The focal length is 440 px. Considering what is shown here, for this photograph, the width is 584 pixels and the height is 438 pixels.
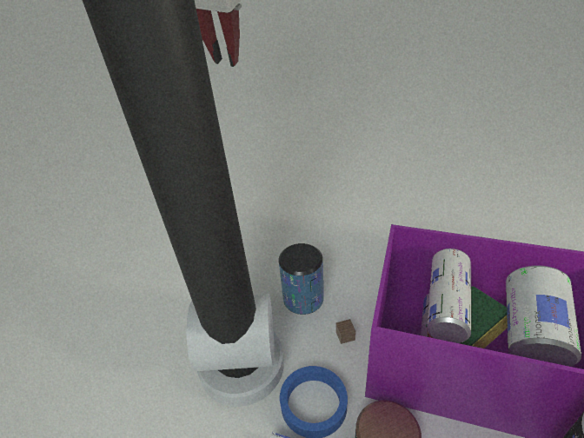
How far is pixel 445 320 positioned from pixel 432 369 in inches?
2.59

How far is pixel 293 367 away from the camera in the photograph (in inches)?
27.30

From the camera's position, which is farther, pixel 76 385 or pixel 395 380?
pixel 76 385

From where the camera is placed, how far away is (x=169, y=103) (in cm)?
34.2

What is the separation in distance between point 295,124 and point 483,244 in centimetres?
76.4

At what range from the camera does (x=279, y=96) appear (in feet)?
4.742

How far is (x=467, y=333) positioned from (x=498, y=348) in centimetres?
18.7

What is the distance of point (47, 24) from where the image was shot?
2.302 metres

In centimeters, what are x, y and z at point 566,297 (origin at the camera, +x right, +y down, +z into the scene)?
(33.1, 9.5, 53.6)

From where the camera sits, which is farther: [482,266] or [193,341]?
[482,266]

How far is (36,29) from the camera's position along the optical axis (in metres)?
2.241

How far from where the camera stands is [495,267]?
671 millimetres

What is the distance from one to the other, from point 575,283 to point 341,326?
35.1cm

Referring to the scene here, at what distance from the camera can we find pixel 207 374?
25.71 inches

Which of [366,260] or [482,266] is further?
[366,260]

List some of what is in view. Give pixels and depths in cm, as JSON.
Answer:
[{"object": "can", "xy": [450, 296], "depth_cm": 57.4}]

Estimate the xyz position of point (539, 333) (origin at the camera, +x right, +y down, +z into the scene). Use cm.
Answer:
(28.3, 13.1, 50.7)

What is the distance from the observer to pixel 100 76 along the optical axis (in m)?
1.684
